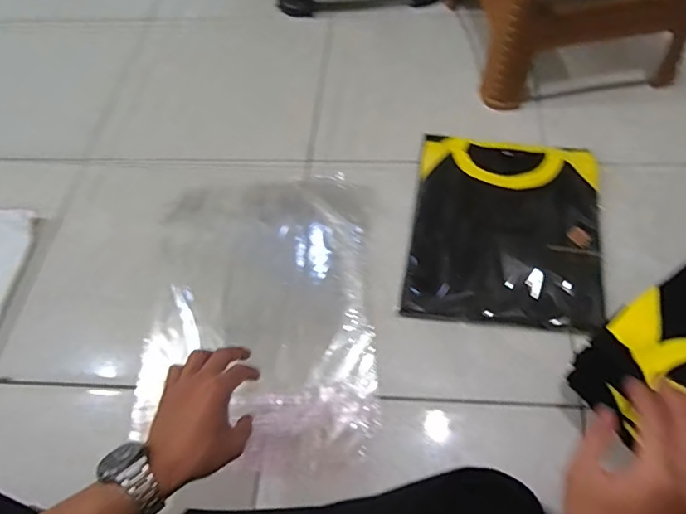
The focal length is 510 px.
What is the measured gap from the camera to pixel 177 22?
106.2cm

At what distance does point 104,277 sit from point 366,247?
0.397 m

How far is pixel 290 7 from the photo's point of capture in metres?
1.044

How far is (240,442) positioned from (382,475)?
0.608 ft

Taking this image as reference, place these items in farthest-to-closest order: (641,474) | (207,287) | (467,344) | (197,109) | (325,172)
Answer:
(197,109) > (325,172) > (207,287) > (467,344) > (641,474)

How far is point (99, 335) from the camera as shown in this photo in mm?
748

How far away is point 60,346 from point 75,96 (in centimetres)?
74.8

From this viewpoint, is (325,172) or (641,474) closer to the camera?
(641,474)

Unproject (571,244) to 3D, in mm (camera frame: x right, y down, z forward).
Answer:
(329, -18, 708)

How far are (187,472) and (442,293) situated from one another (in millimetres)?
396

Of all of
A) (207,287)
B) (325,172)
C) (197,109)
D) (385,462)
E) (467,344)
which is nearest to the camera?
(385,462)

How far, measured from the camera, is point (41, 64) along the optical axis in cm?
119.2

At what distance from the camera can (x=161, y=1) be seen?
1.151 meters

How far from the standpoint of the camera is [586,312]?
2.174 feet

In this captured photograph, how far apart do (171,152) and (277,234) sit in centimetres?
30.4

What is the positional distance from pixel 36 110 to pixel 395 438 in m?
1.122

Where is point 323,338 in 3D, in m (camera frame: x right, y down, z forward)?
(-0.026, 0.113, 0.701)

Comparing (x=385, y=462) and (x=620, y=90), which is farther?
(x=620, y=90)

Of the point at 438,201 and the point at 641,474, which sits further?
the point at 438,201

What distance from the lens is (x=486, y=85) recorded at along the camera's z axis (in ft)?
2.810

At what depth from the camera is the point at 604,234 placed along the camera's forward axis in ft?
2.356

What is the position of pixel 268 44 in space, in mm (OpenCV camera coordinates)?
(-148, -427, 1029)

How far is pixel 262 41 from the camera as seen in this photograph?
1030 millimetres
